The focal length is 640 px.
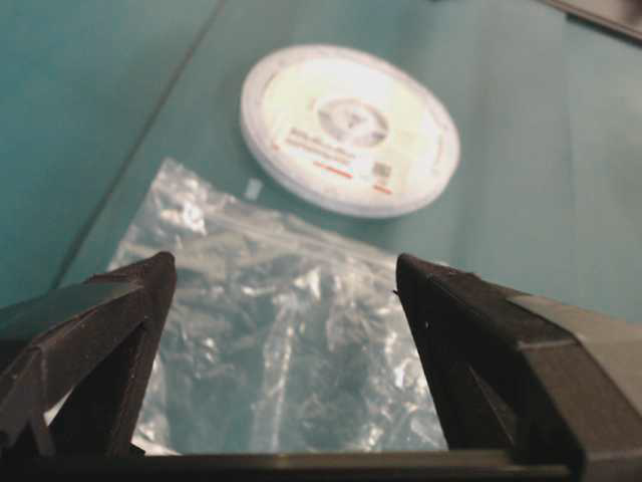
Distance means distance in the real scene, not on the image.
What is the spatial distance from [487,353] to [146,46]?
1.521 ft

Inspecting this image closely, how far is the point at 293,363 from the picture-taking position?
1.211 ft

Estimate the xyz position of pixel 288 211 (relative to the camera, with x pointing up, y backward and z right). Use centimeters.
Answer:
(1.7, -43.6, -1.4)

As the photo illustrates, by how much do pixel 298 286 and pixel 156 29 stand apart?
0.259 meters

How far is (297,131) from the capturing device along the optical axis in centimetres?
47.1

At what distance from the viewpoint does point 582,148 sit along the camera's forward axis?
56.2 cm

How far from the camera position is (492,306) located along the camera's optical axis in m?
0.106

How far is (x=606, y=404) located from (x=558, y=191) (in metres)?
0.477

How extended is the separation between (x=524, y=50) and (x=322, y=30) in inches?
8.21

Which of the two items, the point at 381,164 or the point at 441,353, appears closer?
the point at 441,353

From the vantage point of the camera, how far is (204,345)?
361mm

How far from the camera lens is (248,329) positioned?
373mm

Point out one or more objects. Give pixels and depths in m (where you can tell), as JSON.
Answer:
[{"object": "clear zip bag", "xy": [291, 350]}, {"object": "reel", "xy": [349, 129], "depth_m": 0.486}]

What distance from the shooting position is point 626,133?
1.950 ft

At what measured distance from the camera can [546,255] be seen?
47.4 cm

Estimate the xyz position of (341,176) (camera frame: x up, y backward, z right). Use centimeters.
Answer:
(4.3, -45.6, 2.3)

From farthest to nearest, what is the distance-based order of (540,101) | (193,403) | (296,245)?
1. (540,101)
2. (296,245)
3. (193,403)

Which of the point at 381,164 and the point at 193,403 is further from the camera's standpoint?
the point at 381,164
